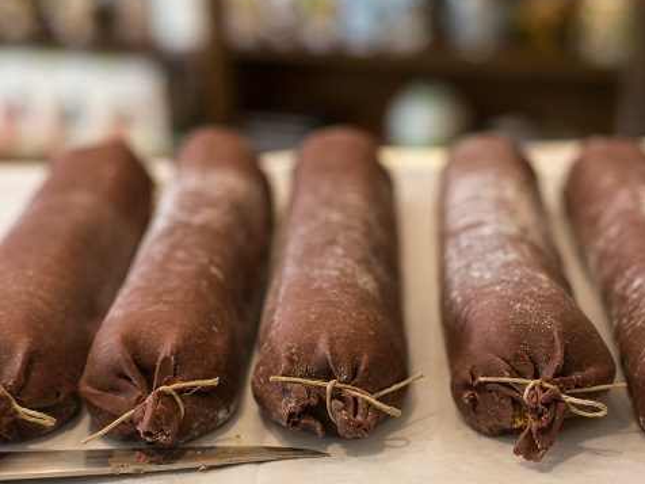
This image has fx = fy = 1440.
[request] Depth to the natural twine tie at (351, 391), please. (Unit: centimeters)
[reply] 59.5 cm
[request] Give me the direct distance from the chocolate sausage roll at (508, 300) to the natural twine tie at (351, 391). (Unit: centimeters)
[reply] 8.2 cm
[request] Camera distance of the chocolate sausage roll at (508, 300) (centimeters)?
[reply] 62.4 cm
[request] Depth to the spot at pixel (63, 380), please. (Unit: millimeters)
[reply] 619 mm
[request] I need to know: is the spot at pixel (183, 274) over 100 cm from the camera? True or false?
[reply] false
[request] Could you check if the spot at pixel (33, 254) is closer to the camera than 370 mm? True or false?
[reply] false
